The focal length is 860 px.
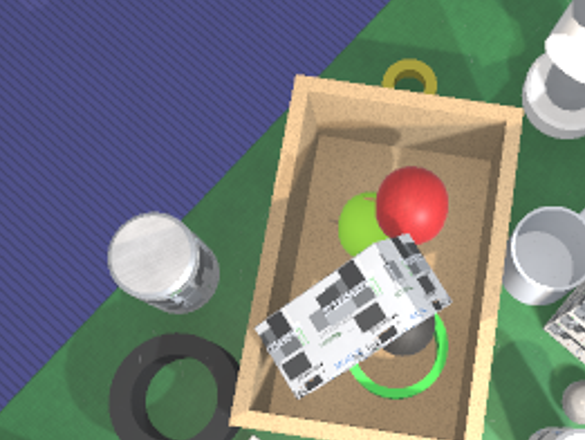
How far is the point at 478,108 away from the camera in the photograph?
733 mm

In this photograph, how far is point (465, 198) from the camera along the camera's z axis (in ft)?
2.740

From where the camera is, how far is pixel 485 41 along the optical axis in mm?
873

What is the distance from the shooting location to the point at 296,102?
75.2 cm

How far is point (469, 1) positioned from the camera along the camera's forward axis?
2.905 feet

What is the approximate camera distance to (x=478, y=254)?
821mm

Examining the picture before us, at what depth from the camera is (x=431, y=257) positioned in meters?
0.826

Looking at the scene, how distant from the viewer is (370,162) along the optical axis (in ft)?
2.802

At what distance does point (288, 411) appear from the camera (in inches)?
31.81
